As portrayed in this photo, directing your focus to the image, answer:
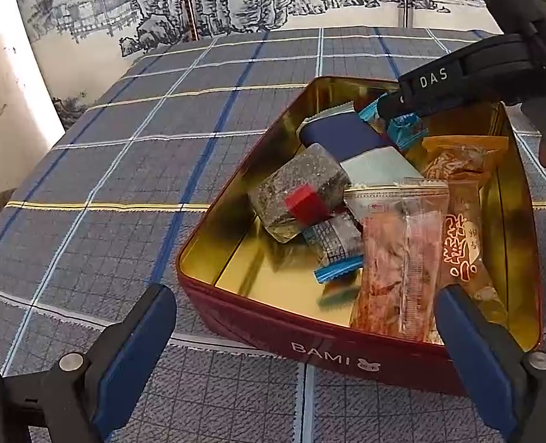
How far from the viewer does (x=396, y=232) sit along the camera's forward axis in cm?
16.7

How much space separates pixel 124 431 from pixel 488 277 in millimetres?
216

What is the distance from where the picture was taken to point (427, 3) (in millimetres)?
623

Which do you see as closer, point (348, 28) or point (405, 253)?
point (405, 253)

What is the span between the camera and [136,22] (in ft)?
2.267

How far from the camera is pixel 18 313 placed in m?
0.213

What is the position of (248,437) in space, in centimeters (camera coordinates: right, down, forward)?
(-1.4, 10.6, 14.8)

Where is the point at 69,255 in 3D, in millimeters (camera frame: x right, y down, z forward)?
(-167, 31, 252)

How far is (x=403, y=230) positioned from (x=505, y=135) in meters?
0.145

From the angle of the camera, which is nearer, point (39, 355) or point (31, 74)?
point (39, 355)

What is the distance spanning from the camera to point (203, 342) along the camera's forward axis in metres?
0.189

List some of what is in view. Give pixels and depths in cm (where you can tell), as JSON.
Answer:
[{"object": "clear pink packet", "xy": [397, 260]}, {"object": "dark blue packet", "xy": [346, 141], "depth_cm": 25.7}, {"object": "small blue candy", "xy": [408, 129], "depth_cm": 25.6}, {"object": "grey block", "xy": [299, 189], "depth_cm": 21.1}, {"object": "table", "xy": [79, 169], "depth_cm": 34.4}, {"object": "red tin", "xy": [308, 343], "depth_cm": 14.9}]

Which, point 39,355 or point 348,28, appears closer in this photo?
point 39,355

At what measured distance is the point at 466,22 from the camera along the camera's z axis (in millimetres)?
626

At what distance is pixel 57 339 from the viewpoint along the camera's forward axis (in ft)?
0.646

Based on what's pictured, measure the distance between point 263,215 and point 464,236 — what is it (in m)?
0.120

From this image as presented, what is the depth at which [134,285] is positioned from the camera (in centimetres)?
22.4

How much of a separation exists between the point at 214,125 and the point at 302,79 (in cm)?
13.9
